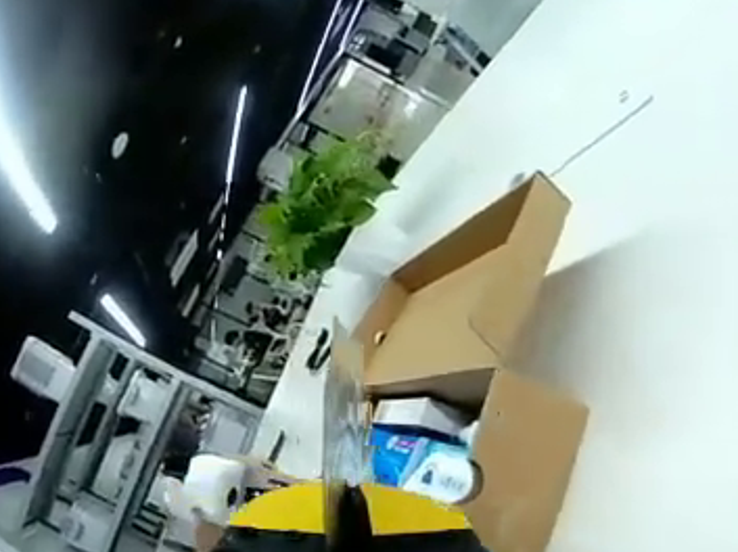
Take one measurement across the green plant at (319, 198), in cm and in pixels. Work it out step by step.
Real span: about 17.2 cm
Edges: (292, 177), (355, 227)
Span in the image = sqrt((355 - 292)^2 + (227 - 177)^2) = 80 px
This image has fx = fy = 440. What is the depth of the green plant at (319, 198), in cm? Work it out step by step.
Distance from the camera = focal length * real span / span in the image = 440 * 17.2 / 80 = 94.6 cm
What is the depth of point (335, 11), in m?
5.05
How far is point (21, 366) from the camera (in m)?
2.13
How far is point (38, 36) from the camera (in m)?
1.62
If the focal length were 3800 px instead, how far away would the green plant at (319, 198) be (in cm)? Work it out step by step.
Distance from the camera = focal length * real span / span in the image = 3800 * 17.2 / 80 = 817.0 cm
